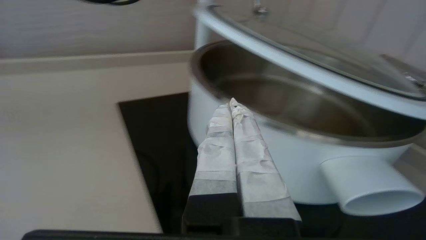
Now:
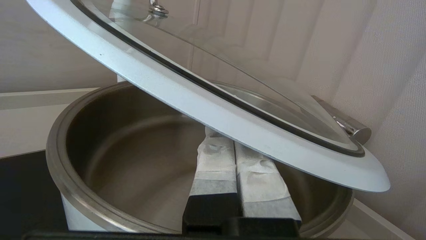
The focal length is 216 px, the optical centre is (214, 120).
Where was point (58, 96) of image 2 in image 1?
[149, 56]
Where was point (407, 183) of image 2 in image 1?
out of view
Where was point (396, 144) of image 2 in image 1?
out of view
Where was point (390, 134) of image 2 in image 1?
out of view
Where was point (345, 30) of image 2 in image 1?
out of view
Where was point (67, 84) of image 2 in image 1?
[153, 47]
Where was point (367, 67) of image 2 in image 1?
out of view
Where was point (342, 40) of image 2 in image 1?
out of view
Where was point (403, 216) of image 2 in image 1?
out of view
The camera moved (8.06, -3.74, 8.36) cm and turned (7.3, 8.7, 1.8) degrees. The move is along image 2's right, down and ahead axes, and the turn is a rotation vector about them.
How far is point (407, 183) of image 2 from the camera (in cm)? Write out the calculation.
Same point in image 1: out of view, so can't triangulate
Depth ≈ 28.4 cm
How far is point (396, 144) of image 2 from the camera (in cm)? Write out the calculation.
Same point in image 1: out of view, so can't triangulate
Depth ≈ 29.1 cm
